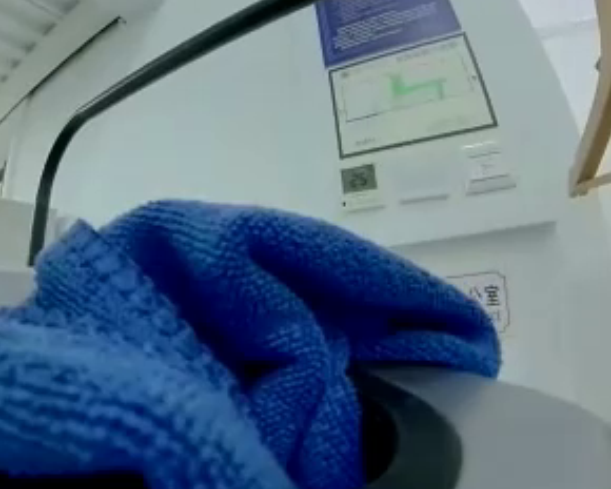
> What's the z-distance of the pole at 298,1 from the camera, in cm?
23.5 cm or so.
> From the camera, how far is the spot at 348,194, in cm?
59.9 cm from the camera.
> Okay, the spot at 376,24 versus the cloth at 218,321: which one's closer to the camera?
The closer one is the cloth at 218,321.
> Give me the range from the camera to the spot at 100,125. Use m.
Estimated at 1.015 m.
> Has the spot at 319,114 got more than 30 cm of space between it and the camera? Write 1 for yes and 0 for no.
1
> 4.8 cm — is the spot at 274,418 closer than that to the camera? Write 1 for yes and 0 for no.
0
